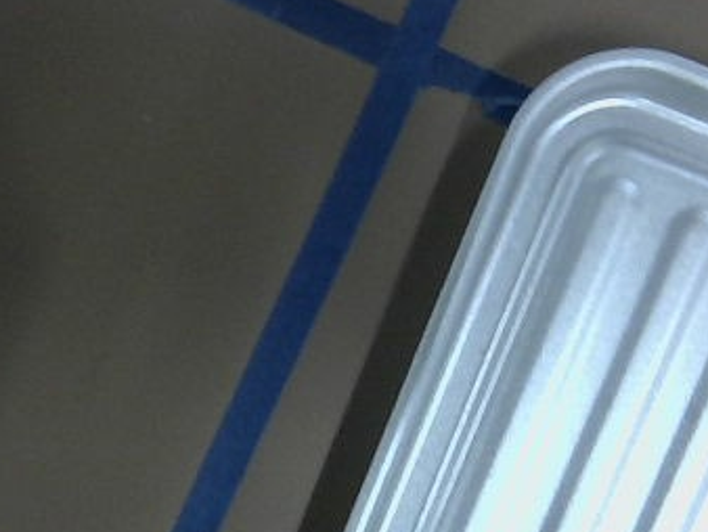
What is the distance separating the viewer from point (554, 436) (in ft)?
0.719

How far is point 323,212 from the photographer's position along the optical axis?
22.0cm

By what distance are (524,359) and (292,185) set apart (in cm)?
6.5

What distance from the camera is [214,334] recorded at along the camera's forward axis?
221mm

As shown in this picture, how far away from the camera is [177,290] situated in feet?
0.725

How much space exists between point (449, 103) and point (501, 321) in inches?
1.96

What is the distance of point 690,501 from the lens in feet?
0.720

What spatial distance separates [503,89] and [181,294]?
0.086m

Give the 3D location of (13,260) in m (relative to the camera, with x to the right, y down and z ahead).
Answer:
(-0.077, -0.001, 0.221)

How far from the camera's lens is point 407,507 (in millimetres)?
220

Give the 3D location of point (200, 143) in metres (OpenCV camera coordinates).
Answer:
(-0.034, -0.027, 0.220)

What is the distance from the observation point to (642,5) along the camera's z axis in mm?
218

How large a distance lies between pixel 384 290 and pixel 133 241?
2.28 inches

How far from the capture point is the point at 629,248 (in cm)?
21.8

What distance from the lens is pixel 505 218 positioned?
0.217m

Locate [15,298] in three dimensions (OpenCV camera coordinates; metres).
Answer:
(-0.077, 0.007, 0.222)

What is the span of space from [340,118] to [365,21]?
0.85 inches

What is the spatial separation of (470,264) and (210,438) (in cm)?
7.1
